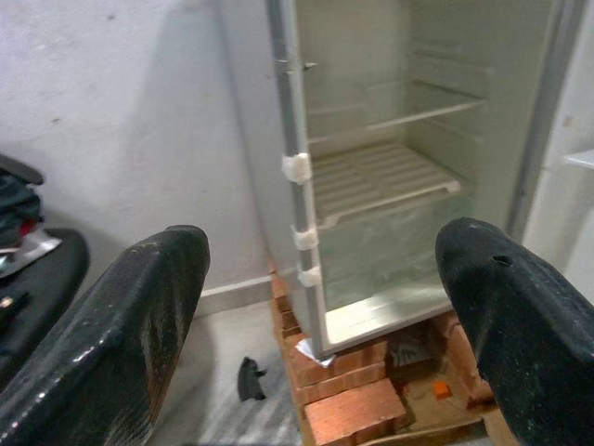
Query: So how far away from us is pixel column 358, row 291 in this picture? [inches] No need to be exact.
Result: ~32 inches
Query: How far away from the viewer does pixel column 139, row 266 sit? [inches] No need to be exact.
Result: ~3 inches
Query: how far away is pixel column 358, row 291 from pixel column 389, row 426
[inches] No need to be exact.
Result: ~11 inches
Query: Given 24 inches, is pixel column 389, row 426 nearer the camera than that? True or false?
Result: false
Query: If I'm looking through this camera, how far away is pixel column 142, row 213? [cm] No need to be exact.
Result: ~98 centimetres
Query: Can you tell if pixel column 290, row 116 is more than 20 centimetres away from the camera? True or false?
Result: true
